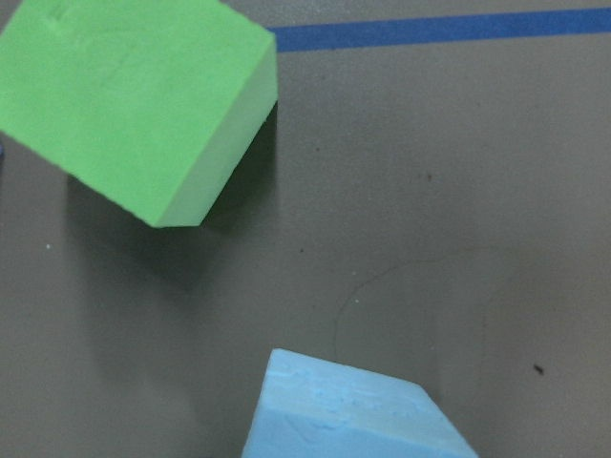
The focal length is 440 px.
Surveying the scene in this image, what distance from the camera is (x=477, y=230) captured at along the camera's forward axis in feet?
0.59

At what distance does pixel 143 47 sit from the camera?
0.12 m

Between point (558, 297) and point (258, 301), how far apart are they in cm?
12.2

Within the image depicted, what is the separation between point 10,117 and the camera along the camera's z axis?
0.11 m

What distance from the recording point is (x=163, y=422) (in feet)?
0.58

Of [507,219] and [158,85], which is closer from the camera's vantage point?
[158,85]

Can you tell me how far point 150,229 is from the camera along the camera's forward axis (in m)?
0.17

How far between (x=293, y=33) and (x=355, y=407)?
0.14 m

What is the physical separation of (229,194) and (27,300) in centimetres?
9.0

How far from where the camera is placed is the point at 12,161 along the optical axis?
0.568 feet

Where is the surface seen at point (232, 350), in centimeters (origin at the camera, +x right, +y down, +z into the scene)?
(-2.9, 5.0, 17.7)

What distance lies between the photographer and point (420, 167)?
0.18 metres

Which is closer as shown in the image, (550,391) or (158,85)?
(158,85)

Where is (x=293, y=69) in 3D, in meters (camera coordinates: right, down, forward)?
(-0.005, -0.063, 0.176)

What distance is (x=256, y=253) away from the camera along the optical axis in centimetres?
17.7

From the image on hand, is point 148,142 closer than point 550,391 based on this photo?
Yes

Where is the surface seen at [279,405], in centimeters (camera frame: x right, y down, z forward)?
(-0.7, 5.0, 12.2)

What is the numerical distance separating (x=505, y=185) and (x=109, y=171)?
0.15m

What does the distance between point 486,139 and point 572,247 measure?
2.23 inches

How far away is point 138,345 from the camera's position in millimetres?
176

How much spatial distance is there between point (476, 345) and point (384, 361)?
0.126 feet
